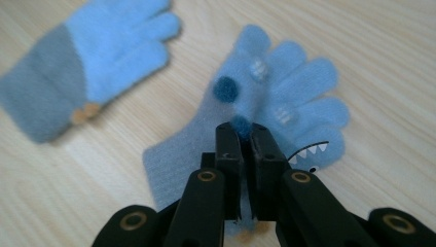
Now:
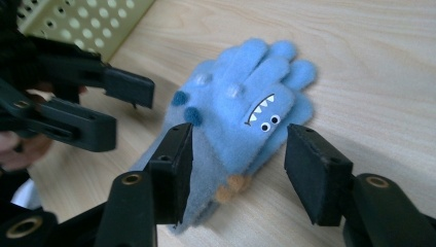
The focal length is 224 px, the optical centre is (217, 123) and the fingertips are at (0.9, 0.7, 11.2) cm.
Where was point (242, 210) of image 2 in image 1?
[88, 133]
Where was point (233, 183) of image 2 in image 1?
[88, 109]
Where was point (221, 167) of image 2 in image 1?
[81, 94]
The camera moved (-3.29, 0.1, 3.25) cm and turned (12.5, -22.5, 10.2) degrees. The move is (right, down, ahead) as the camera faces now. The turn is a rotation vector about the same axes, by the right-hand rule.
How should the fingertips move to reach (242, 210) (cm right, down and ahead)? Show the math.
Match in image 1: (88, 133)
Lens distortion: small
With the camera's turn undone = (88, 133) rotated by (-12.5, 22.5, -10.2) degrees = (192, 193)
Shift in x = 192 − 242 = -50 px
Pixels from centre = 192 − 217 = -25 px
Depth = (focal length × move right − pixels from centre × move ahead) / shift = (224 × (-3.29) − (-25) × 3.25) / (-50) = (-736.96 − (-81.25)) / (-50) = -655.71 / (-50) = 13.1 cm
Right of the camera = (x − centre x) × depth / focal length = (242 − 217) × 13.1 / 224 = 1.5 cm
Down from the camera = (y − centre y) × depth / focal length = (210 − 123) × 13.1 / 224 = 5.1 cm
From the fingertips = (right, down, depth) − fingertips = (1.5, 5.1, 13.1) − (0.9, 0.7, 11.2) = (0.6, 4.4, 1.9) cm
Between the fingers? no
